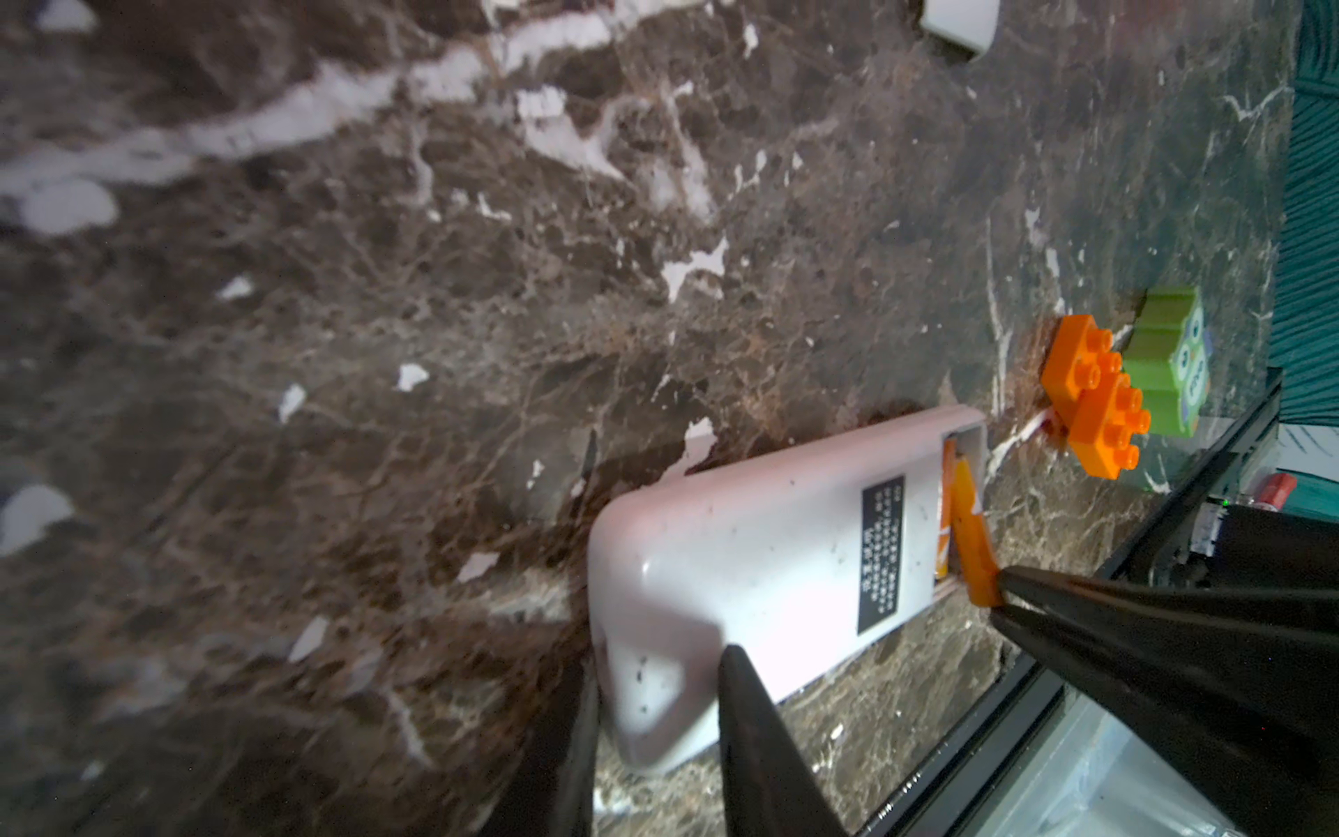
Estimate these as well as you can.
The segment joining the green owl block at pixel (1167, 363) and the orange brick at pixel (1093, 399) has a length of 8 centimetres.
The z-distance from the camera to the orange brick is 19 centimetres.
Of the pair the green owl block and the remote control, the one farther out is the green owl block.
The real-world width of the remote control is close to 5 centimetres.
